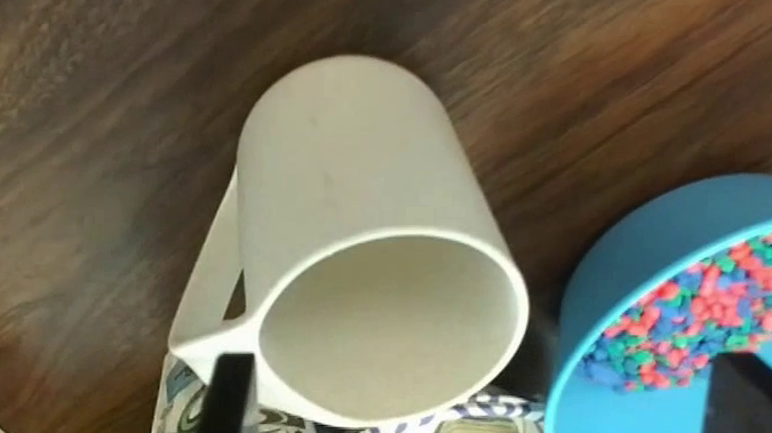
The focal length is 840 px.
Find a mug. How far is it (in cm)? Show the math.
Position in the image: (428, 341)
Opposite edges: (314, 421), (433, 93)
Size in pixels = √((433 − 314)² + (421 − 93)²) = 349 px
Physical size ≈ 11.6 cm
Depth = focal length × physical size ÷ size in pixels = 840 × 11.6 ÷ 349 = 27.9 cm
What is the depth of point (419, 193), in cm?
22.9
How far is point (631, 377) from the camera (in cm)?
42.2
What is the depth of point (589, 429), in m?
0.401
